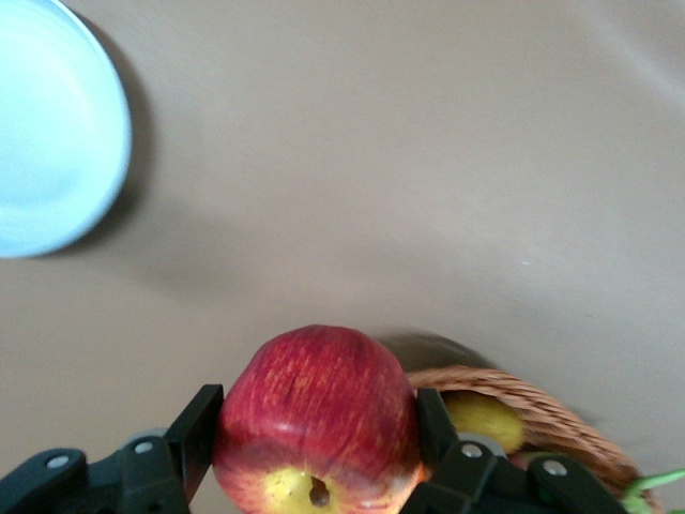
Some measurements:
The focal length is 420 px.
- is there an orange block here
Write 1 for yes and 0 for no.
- 0
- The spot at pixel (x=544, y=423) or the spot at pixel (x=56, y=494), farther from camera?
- The more distant is the spot at pixel (x=544, y=423).
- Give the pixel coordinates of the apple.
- (x=317, y=423)
